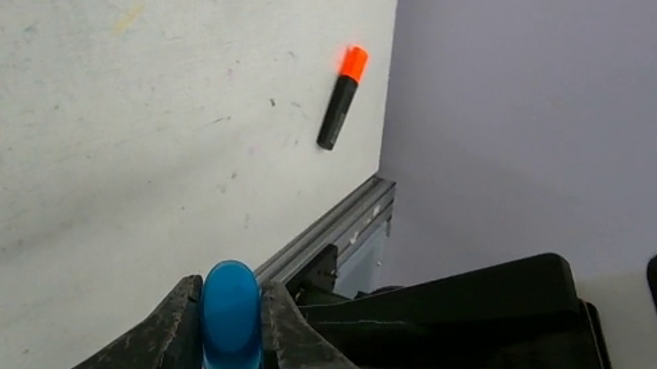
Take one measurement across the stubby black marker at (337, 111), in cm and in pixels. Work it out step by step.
True span ~ 10.8 cm
Edge pixels: (324, 148), (360, 47)
Apparent span = sqrt((360 - 324)**2 + (148 - 47)**2) = 107 px
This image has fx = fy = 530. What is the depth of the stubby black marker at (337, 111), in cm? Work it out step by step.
Depth = focal length * true span / apparent span = 530 * 10.8 / 107 = 53.5 cm
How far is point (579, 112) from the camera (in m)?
0.600
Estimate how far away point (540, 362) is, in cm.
17.6
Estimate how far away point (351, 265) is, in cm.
72.2
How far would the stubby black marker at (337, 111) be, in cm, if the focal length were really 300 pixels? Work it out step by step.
Depth = focal length * true span / apparent span = 300 * 10.8 / 107 = 30.3 cm
